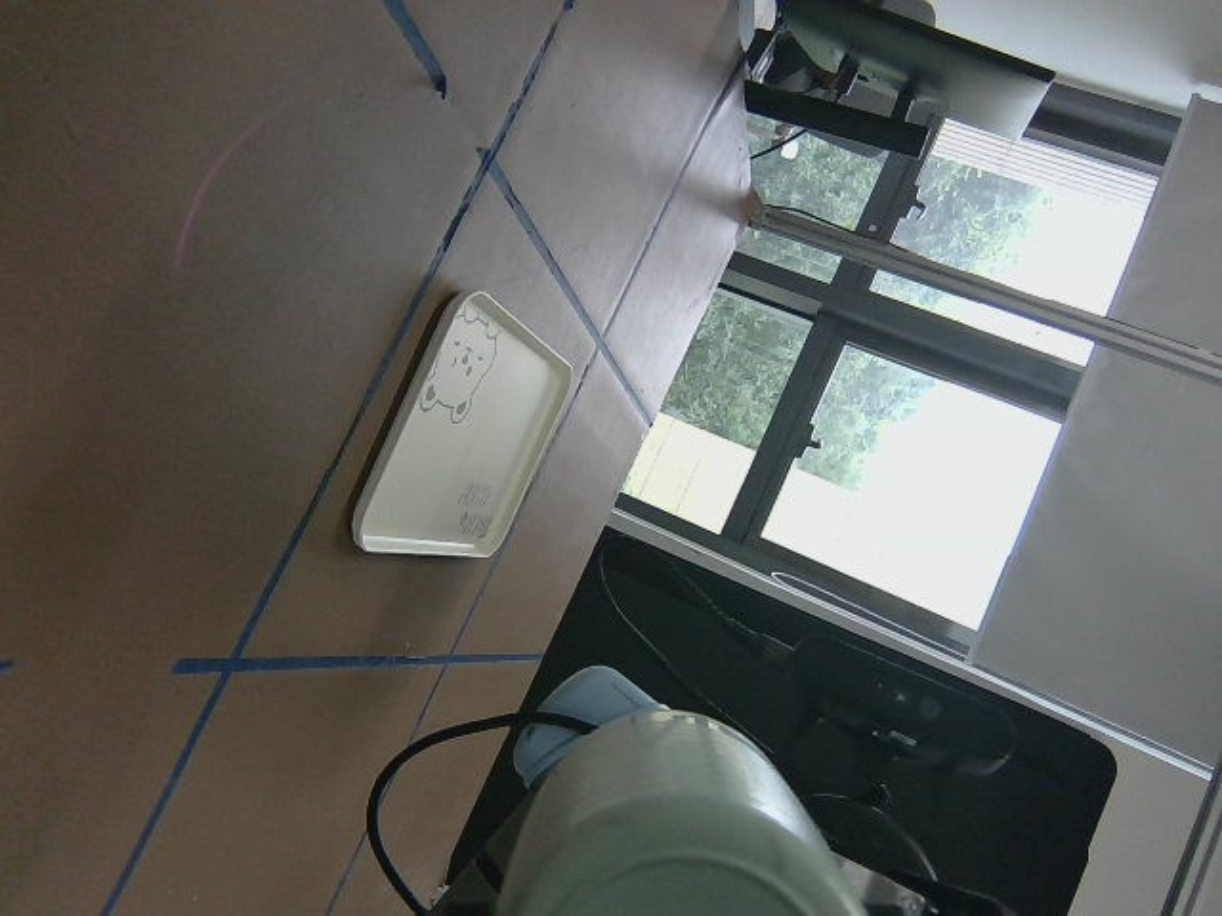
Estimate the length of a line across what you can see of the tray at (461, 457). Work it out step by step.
Physical size ≈ 22.3 cm
Edges: (417, 552), (520, 323)
Size in pixels = √((520 − 417)² + (552 − 323)²) = 251 px
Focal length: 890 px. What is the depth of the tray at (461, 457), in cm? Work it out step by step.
Distance from the camera = focal length × physical size / size in pixels = 890 × 22.3 / 251 = 79.1 cm
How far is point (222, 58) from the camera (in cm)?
39.8
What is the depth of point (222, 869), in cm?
69.3
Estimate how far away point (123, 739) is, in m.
0.521
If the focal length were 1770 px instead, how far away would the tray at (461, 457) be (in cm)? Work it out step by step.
Distance from the camera = focal length × physical size / size in pixels = 1770 × 22.3 / 251 = 157.3 cm
